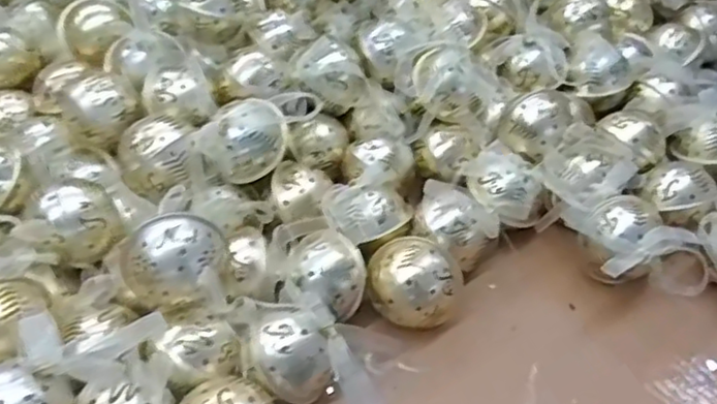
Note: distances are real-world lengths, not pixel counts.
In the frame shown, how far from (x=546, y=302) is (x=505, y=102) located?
0.550 feet

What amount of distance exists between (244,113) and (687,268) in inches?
12.79

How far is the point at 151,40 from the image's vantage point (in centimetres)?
54.1

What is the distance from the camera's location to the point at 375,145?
1.660 feet

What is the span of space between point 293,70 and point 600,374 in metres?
0.30

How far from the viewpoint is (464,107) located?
514mm

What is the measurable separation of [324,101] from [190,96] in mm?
99

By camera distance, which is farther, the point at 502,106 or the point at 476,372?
the point at 502,106

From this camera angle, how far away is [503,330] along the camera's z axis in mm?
450

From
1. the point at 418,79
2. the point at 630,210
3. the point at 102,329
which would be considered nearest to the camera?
the point at 102,329

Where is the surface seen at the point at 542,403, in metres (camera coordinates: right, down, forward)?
(0.112, 0.122, 0.405)

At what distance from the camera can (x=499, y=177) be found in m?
0.48

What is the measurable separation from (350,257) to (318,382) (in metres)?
0.08

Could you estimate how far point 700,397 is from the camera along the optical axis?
0.40 meters

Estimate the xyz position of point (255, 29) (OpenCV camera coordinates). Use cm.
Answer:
(-8.1, -13.8, 55.7)

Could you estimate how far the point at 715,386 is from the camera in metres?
0.41

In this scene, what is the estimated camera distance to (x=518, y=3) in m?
0.62

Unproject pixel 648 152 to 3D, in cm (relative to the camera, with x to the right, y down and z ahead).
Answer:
(21.7, -3.7, 50.0)

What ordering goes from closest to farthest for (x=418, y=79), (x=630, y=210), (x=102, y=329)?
(x=102, y=329)
(x=630, y=210)
(x=418, y=79)

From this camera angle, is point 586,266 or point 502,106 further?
point 502,106

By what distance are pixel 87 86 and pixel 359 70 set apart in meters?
0.19

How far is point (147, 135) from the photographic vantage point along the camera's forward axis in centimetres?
45.3

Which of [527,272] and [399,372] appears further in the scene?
[527,272]
